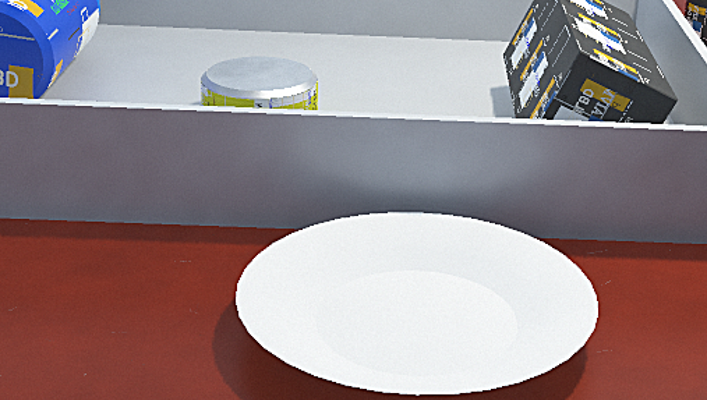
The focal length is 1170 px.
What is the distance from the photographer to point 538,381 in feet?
1.874

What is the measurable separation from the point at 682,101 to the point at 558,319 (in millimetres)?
326

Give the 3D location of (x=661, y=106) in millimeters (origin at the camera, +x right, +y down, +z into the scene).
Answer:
(197, -60, 734)

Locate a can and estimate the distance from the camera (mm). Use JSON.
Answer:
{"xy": [260, 84], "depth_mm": 841}

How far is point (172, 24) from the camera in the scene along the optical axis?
1.076 m

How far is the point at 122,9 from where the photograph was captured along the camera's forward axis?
107.2 centimetres

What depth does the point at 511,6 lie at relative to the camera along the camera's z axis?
104.9cm

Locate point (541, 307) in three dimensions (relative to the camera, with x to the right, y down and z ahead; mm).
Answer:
(100, 57, 616)

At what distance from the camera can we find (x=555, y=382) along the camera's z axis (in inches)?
22.45

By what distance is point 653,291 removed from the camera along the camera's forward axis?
0.652 m

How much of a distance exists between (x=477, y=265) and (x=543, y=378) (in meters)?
0.104

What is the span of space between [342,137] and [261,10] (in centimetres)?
40.6

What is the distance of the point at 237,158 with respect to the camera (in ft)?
2.296

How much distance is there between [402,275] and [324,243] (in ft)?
0.158

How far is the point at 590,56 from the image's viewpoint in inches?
28.47

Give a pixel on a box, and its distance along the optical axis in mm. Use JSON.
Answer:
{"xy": [583, 62], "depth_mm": 725}
